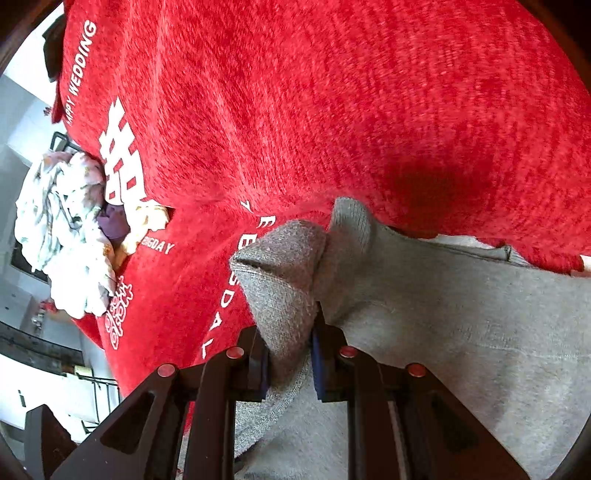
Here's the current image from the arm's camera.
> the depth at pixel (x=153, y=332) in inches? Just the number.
13.4
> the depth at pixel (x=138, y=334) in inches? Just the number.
14.2
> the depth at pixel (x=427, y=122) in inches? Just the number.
3.2
